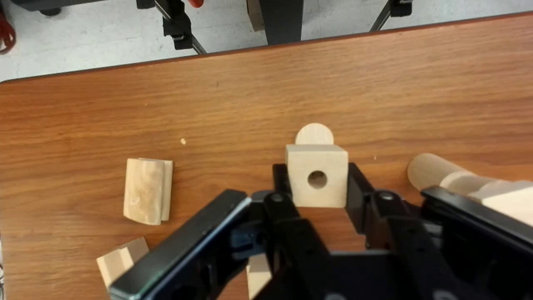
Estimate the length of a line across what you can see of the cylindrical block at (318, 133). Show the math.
Real size ≈ 2.7 cm
Endpoints: (297, 133), (332, 133)
Size in pixels = 332 − 297 = 35 px
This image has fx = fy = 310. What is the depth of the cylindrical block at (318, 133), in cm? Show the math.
Depth = focal length × real size ÷ size in pixels = 310 × 2.7 ÷ 35 = 23.9 cm
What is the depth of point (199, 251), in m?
0.093
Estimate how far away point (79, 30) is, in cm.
111.4
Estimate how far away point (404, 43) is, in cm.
26.3
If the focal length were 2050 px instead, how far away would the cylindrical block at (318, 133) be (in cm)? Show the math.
Depth = focal length × real size ÷ size in pixels = 2050 × 2.7 ÷ 35 = 158.1 cm
